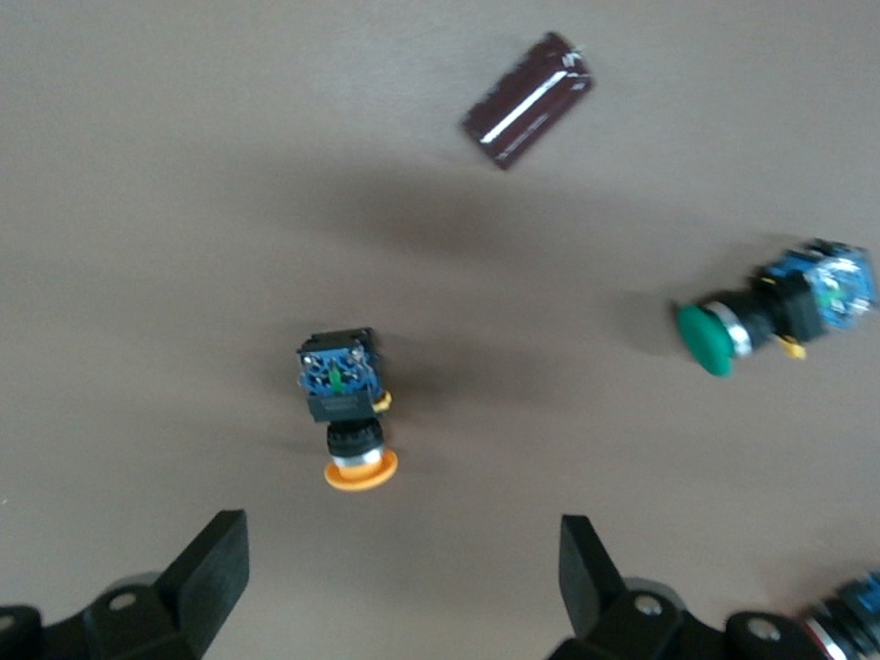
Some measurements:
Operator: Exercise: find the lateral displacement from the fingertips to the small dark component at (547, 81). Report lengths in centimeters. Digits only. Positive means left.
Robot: -5.3
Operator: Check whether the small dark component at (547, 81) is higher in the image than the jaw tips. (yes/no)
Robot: yes
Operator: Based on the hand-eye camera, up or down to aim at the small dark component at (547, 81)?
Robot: up
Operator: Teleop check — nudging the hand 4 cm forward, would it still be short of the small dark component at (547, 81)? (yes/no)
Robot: yes
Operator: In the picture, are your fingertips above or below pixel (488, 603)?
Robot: above
